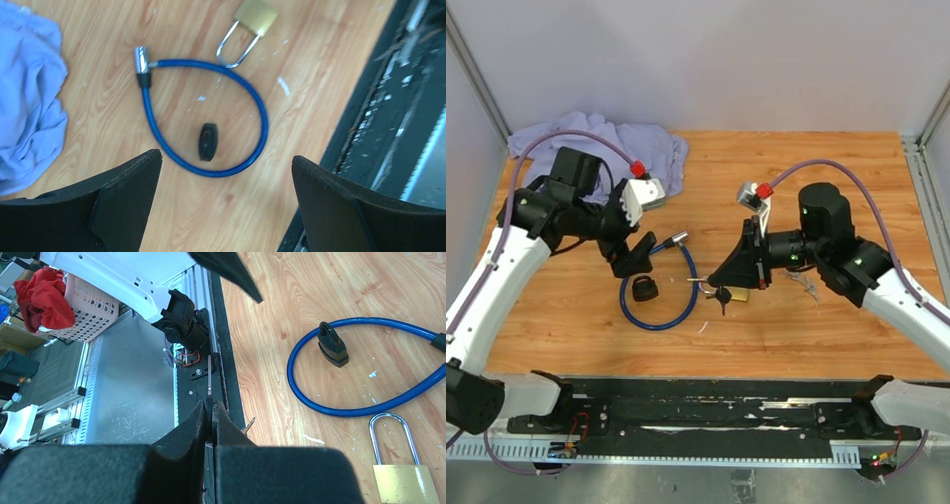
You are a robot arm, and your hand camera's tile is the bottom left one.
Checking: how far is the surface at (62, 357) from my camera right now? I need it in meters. ~3.007 m
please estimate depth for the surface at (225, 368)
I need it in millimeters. ~509 mm
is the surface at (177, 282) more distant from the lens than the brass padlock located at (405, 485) yes
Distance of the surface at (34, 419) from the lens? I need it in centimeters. ~82.4 cm
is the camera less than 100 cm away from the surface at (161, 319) yes
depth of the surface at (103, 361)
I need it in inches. ~30.4 in
